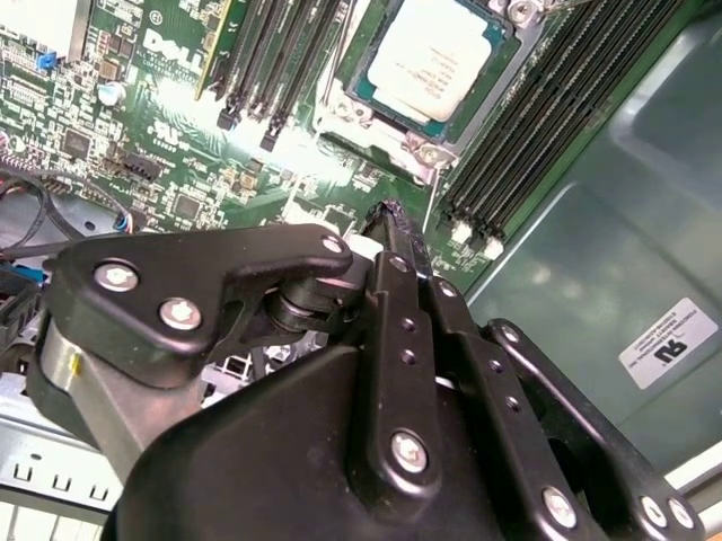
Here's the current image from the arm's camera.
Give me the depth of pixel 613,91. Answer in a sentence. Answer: The range from the camera to pixel 613,91 is 20.7 cm.
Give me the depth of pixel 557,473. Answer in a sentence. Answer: The range from the camera to pixel 557,473 is 7.5 cm.
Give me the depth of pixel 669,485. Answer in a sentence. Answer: The range from the camera to pixel 669,485 is 9.2 cm.
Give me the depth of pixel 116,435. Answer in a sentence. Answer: The range from the camera to pixel 116,435 is 6.7 cm.
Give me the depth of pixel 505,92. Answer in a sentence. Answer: The range from the camera to pixel 505,92 is 20.8 cm.
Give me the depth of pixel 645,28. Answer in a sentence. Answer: The range from the camera to pixel 645,28 is 19.3 cm.
